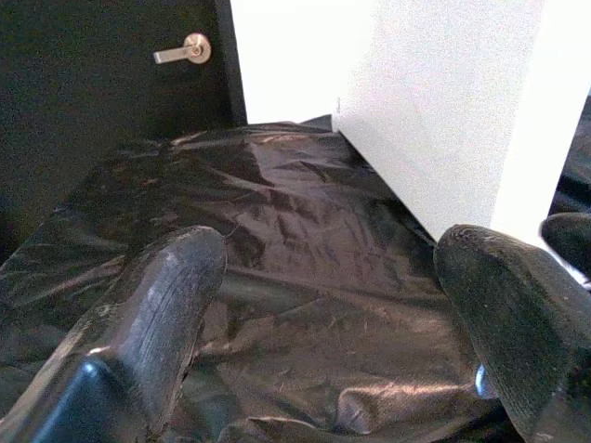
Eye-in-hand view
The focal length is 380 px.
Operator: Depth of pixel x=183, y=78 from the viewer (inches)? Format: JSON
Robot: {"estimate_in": 36.0}
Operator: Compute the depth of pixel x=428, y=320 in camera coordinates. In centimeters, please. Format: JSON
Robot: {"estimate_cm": 29.7}
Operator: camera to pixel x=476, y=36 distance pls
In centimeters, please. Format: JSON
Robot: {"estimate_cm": 27.2}
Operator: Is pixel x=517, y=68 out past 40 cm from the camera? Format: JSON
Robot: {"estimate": false}
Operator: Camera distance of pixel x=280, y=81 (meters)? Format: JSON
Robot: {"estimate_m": 0.922}
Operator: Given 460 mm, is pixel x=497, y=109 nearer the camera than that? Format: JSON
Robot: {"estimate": true}
